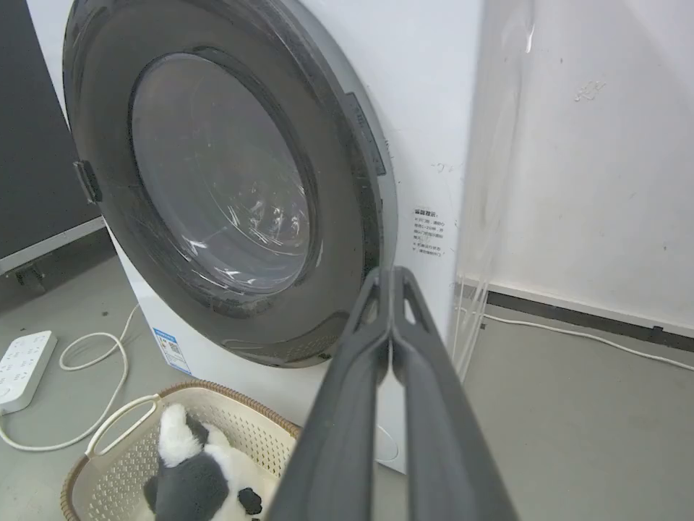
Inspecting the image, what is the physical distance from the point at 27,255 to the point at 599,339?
1567 millimetres

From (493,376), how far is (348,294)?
21.58 inches

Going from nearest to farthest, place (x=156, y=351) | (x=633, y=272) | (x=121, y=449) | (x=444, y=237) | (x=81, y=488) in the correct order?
(x=444, y=237) < (x=81, y=488) < (x=121, y=449) < (x=633, y=272) < (x=156, y=351)

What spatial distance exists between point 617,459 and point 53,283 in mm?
1618

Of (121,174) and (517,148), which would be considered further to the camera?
(517,148)

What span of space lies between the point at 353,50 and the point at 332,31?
24 mm

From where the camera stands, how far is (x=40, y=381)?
85.9 cm

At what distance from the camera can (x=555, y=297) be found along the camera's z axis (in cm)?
85.0

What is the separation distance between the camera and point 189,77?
1.372 feet

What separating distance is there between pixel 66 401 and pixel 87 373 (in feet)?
0.26

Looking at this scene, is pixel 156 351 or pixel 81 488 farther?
pixel 156 351

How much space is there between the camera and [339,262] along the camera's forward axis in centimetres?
36.0

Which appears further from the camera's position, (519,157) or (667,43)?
(519,157)

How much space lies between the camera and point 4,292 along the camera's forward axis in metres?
1.22

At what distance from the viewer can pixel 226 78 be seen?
40.1cm

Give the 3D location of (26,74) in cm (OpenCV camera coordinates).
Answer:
(-85.2, -49.3, 97.9)

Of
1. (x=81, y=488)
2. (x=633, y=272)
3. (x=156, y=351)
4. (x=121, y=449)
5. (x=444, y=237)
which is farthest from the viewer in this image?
(x=156, y=351)

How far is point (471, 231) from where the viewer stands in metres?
0.39

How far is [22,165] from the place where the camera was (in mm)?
1019

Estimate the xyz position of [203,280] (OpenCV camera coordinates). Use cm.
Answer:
(-21.2, 2.9, 55.4)

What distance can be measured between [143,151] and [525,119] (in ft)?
2.31

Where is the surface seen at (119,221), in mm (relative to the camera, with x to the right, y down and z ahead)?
(-340, -60, 564)

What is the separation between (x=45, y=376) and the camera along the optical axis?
874 millimetres
